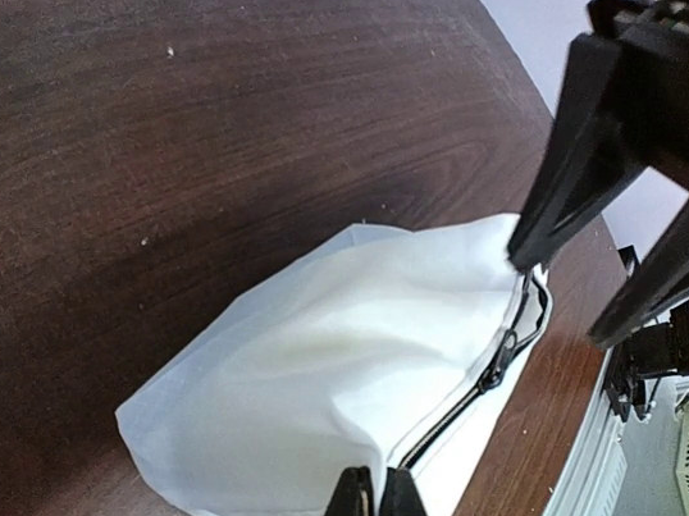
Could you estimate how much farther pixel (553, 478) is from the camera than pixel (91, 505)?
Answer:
6.9 inches.
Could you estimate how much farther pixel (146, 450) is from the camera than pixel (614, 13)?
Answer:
1.2 inches.
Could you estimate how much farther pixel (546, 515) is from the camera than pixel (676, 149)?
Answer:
6.6 inches.
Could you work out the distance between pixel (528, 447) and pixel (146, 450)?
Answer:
10.9 inches.
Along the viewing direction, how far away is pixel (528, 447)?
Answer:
11.5 inches.
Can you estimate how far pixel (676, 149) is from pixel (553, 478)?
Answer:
11.8 inches.
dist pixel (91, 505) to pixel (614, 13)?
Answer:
10.3 inches.
